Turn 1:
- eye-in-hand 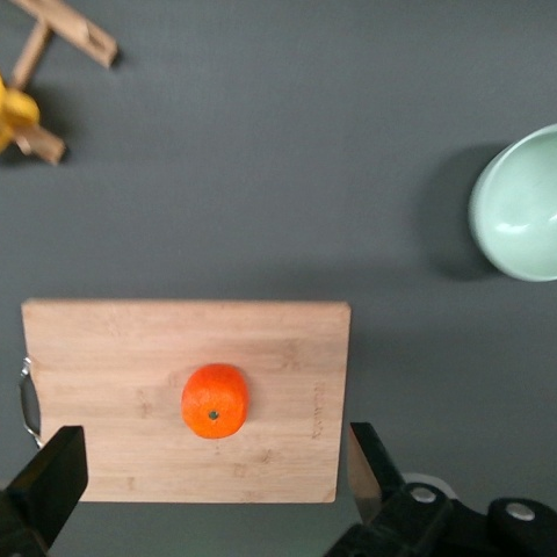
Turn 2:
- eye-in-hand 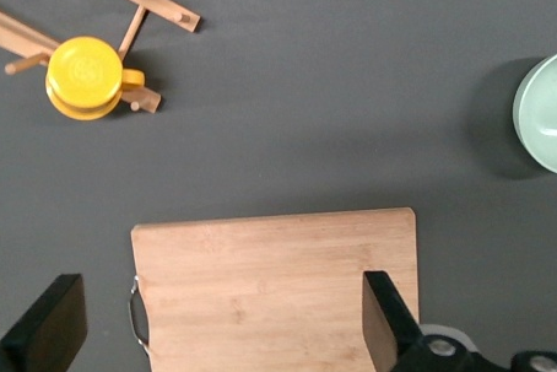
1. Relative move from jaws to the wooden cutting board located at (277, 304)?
1.4 in to the right, 7.4 in down and 15.2 in forward from the fingertips.
